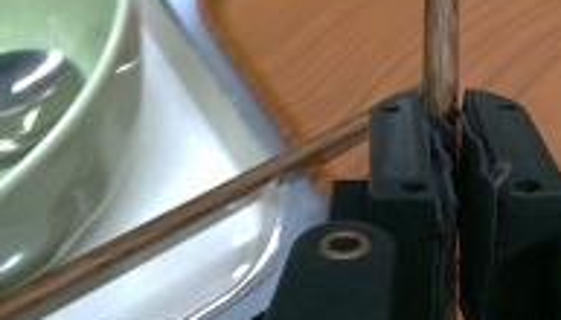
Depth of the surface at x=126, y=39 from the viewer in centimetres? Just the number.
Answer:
14.2
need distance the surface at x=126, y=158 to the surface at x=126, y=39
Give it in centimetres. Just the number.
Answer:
6.7
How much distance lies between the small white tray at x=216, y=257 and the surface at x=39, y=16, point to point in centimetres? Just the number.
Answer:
9.3
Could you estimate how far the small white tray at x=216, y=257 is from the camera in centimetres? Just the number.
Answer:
18.3
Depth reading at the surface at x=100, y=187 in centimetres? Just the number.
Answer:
16.3
